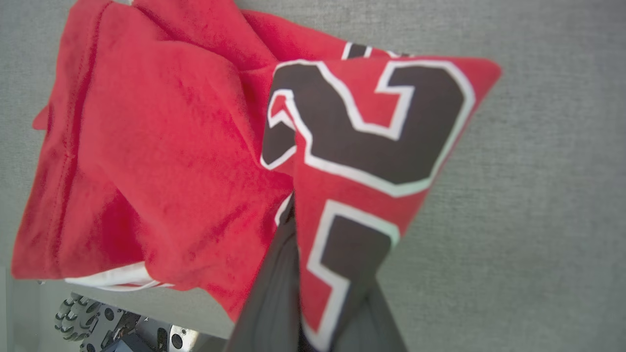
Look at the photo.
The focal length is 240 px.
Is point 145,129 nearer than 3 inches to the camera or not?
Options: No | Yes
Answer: No
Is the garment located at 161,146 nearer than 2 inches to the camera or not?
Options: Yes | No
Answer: No
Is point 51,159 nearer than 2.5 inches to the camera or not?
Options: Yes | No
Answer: No
